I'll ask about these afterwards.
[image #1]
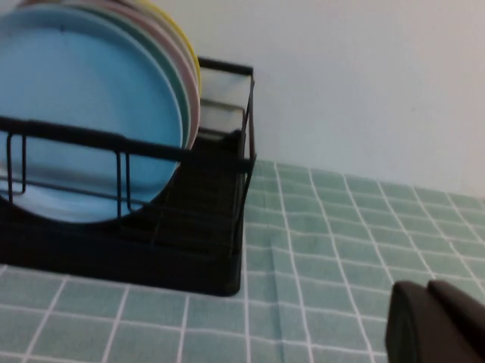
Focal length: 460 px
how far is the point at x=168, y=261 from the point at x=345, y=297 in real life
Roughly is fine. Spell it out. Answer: One hundred fifty-eight millimetres.
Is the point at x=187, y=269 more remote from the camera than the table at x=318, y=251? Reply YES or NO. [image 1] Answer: NO.
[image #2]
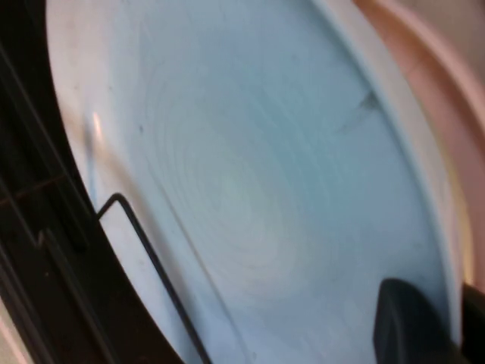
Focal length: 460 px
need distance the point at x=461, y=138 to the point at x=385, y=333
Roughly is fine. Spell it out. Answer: Ninety-one millimetres.
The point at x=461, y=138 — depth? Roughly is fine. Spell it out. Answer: One hundred sixty-four millimetres.
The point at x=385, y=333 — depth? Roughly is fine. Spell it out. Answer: One hundred five millimetres.
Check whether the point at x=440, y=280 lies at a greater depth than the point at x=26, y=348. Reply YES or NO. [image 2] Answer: NO.
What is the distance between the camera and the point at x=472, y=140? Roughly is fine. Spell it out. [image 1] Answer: Five hundred fifty-nine millimetres.
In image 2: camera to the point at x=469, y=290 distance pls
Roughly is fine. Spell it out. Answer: One hundred five millimetres.
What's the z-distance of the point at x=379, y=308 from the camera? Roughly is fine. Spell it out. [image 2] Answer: One hundred twelve millimetres.
